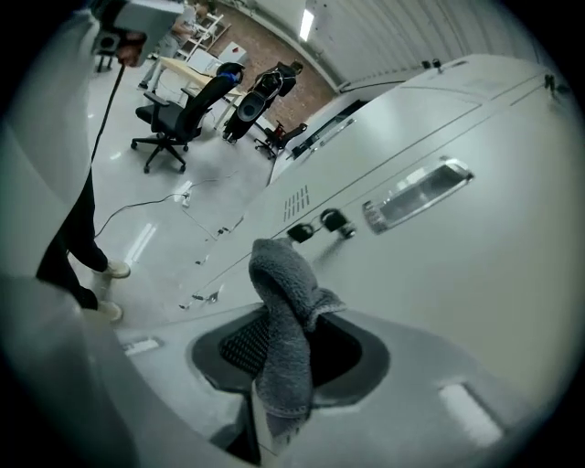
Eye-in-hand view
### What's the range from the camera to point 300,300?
About 0.082 meters from the camera.

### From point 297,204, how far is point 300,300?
About 0.190 meters apart.

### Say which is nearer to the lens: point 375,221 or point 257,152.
Point 375,221 is closer to the camera.

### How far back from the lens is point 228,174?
1.730 meters from the camera.

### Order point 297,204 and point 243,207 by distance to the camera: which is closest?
That's point 297,204.

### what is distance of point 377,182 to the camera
Depth: 0.136 meters.

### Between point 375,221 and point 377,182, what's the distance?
Looks like 0.054 meters.

